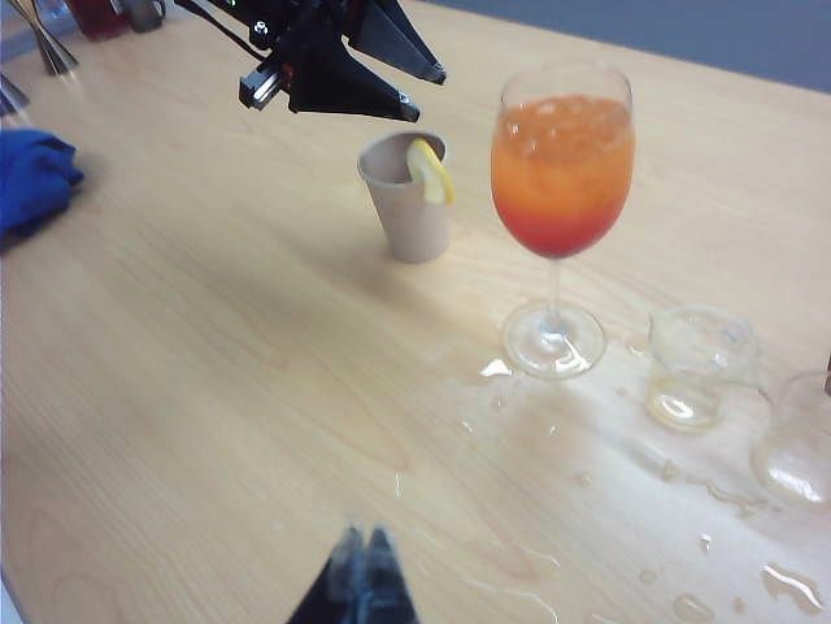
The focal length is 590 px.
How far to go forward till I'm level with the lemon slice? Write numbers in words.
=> three hundred seventy-two millimetres
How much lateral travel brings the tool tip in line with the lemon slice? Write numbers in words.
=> right three millimetres
